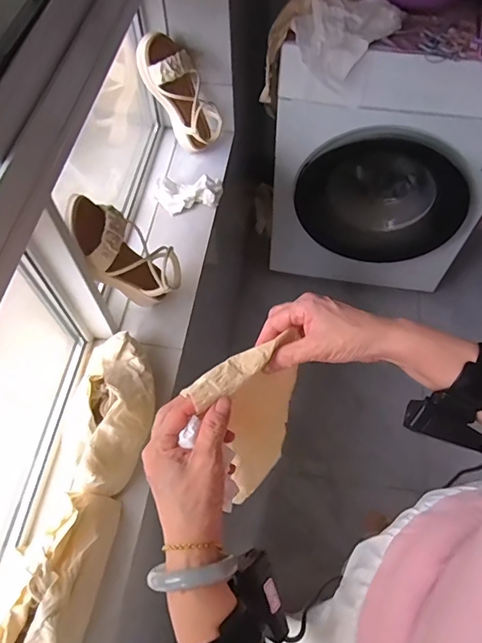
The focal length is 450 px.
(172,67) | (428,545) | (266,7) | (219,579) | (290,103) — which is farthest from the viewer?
(266,7)

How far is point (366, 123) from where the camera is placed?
108.1 cm

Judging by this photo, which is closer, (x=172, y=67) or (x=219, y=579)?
(x=219, y=579)

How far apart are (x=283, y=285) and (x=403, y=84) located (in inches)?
30.67

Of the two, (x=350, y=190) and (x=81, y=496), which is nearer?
(x=81, y=496)

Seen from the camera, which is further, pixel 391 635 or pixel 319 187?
pixel 319 187

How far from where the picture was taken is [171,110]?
986 millimetres

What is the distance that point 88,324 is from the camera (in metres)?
0.785

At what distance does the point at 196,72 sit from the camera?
37.77 inches

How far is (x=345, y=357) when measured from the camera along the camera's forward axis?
0.430 m

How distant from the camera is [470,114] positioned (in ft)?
3.353

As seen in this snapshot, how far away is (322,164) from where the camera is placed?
1.268 meters

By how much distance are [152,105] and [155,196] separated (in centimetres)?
26.3

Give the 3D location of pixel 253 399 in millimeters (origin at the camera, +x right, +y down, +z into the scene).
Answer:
(13, 82, 479)

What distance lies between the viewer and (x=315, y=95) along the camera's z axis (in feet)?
3.380

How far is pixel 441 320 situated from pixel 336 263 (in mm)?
486

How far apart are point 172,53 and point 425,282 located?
43.44 inches

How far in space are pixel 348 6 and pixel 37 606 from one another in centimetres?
117.8

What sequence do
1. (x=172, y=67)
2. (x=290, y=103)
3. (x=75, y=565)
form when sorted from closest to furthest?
(x=75, y=565)
(x=172, y=67)
(x=290, y=103)

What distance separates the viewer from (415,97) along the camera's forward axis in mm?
1014

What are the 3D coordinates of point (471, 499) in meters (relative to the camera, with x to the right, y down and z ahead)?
(0.216, 0.167, 0.423)

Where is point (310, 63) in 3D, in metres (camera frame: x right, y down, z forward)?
(0.151, -0.559, 0.982)

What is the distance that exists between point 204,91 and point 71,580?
0.975 m
